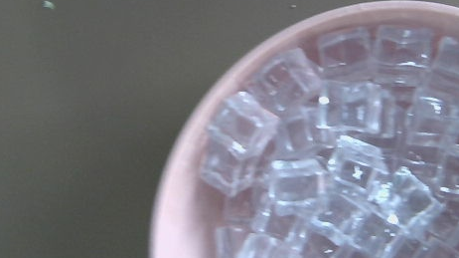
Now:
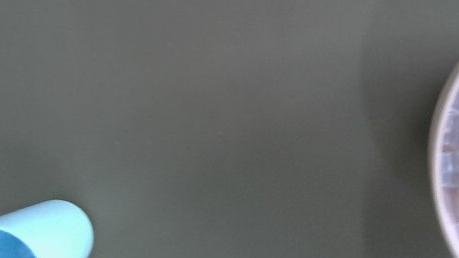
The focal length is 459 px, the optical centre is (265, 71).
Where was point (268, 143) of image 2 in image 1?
[38, 224]
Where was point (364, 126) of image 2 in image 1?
[151, 193]
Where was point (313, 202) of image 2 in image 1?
out of view
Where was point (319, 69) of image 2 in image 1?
[93, 129]
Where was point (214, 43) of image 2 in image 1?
out of view
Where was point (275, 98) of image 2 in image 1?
[43, 168]
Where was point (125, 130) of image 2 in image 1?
out of view
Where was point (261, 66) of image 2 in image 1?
[23, 130]
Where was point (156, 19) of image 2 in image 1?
out of view
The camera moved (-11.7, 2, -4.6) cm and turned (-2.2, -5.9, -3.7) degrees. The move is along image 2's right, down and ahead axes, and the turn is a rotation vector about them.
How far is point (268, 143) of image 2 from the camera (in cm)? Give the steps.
In image 1: (38, 224)
Lens distortion: small
Corrected for the turn = (38, 224) rotated by (2.2, 5.9, 3.7) degrees = (88, 186)
Parallax in x = 88 - 268 = -180 px
Pixels from centre = 88 - 265 = -177 px
Depth = (focal length * move right - pixels from centre * move ahead) / parallax = (459 * (-11.7) - (-177) * (-4.6)) / (-180) = (-5370.3 - 814.2) / (-180) = -6184.5 / (-180) = 34.4 cm
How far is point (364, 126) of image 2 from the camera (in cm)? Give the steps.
In image 1: (151, 193)
Lens distortion: small
Corrected for the turn = (151, 193) rotated by (2.2, 5.9, 3.7) degrees = (194, 166)
Parallax in x = 194 - 364 = -170 px
Pixels from centre = 194 - 265 = -71 px
Depth = (focal length * move right - pixels from centre * move ahead) / parallax = (459 * (-11.7) - (-71) * (-4.6)) / (-170) = (-5370.3 - 326.6) / (-170) = -5696.9 / (-170) = 33.5 cm
